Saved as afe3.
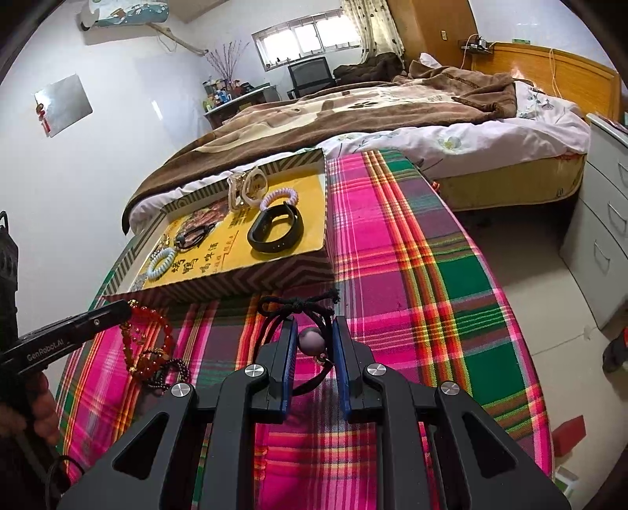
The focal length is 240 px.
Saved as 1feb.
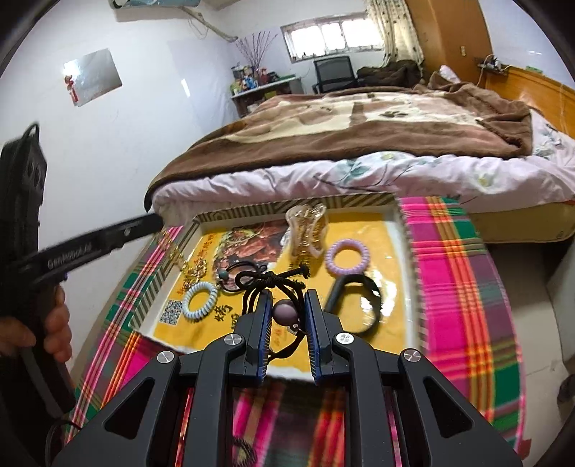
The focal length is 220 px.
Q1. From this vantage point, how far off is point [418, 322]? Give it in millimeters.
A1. 152 mm

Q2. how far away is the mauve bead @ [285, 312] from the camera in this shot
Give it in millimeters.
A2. 112 mm

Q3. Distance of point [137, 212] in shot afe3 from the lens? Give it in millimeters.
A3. 718 mm

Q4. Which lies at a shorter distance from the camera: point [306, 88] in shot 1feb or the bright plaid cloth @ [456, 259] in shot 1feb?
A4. The bright plaid cloth @ [456, 259] in shot 1feb

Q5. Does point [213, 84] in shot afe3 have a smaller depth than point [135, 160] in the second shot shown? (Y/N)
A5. N

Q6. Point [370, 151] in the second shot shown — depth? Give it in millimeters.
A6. 546 mm

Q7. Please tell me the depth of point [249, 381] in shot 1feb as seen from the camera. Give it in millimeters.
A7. 62 mm

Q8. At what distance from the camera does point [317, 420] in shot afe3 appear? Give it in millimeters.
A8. 122 mm

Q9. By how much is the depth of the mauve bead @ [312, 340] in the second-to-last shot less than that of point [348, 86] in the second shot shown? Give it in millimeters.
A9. 1813 mm

